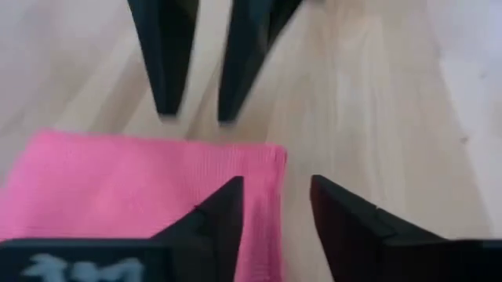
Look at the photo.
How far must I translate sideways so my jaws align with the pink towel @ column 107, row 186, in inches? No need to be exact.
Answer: left by 4 in
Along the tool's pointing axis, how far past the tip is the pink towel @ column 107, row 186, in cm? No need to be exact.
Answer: 3 cm
